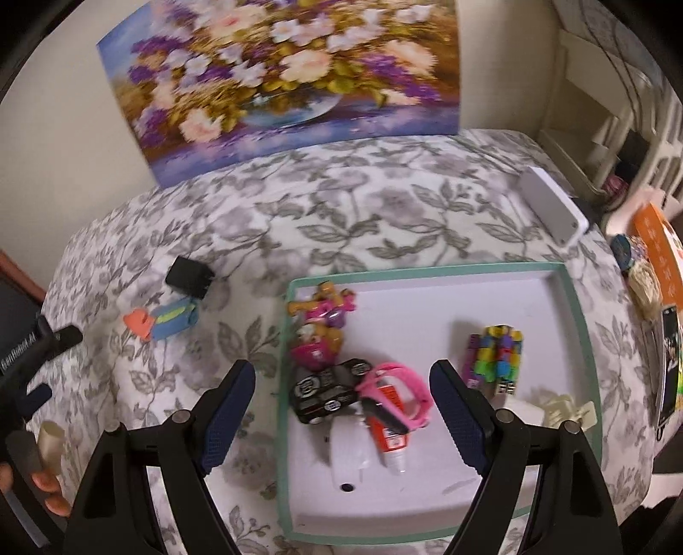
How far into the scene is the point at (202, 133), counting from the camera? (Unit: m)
around 0.348 m
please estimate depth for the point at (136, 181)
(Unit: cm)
around 44.3 cm
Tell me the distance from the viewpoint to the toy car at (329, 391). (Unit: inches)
around 7.2 in
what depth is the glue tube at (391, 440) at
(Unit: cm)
around 17.2 cm
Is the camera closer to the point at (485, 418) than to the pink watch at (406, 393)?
yes
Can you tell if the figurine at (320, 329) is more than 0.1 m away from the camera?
yes
